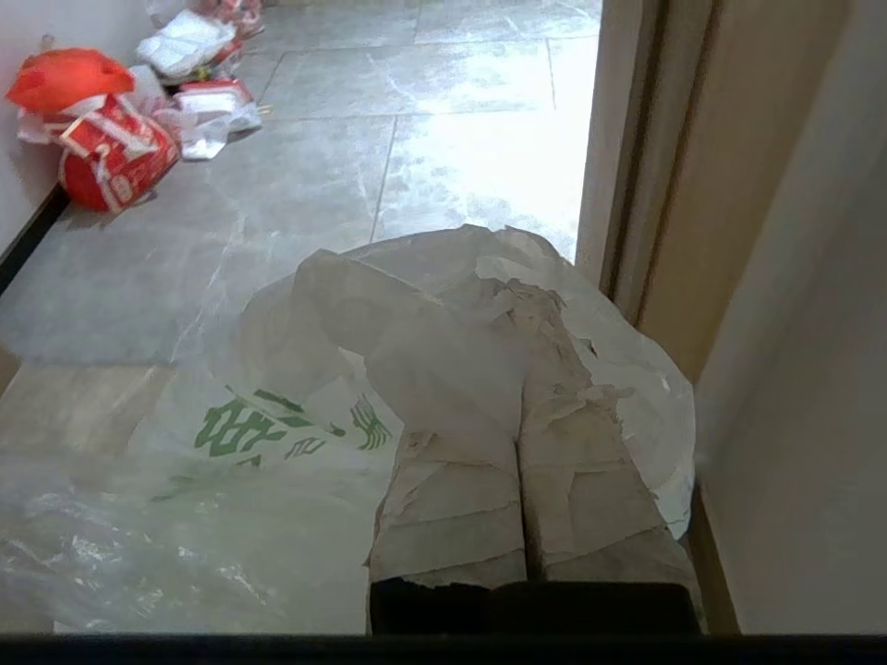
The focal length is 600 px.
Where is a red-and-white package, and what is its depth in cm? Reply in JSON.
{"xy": [121, 153], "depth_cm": 130.4}
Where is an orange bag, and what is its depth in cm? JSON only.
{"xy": [67, 75], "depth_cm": 121.0}
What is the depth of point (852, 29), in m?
0.348
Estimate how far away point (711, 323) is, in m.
0.533
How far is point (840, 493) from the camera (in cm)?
45.5
